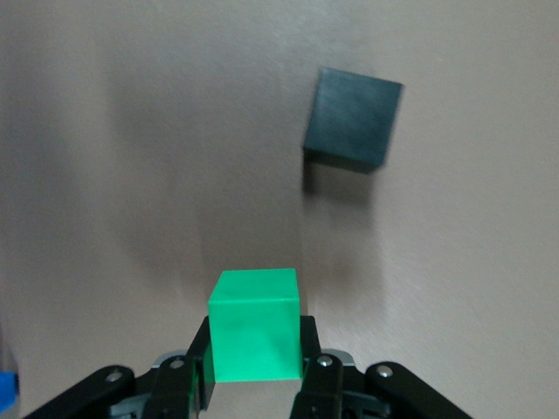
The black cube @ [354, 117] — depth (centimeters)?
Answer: about 13.4 centimetres
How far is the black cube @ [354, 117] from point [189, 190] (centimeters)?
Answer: about 9.1 centimetres
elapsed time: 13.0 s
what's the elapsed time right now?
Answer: 13.0 s
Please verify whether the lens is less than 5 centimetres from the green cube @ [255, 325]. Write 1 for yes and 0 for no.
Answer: 0
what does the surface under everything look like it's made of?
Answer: It looks like a smooth, slightly shiny sheet, maybe metal or laminate.
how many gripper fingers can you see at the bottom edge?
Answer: Two
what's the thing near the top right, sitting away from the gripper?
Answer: It's a dark, teal-black cube.
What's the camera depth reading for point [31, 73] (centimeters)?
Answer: about 18.2 centimetres
